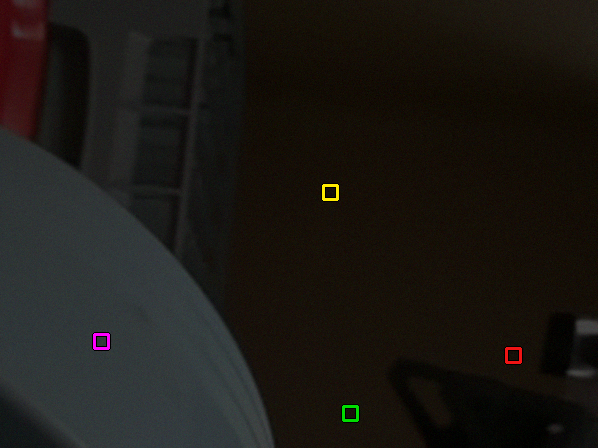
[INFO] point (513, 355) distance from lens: 1116 millimeters
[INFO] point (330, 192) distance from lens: 1155 millimeters
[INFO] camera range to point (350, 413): 1102 millimeters
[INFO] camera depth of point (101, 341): 77 millimeters
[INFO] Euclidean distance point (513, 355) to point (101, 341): 1088 millimeters
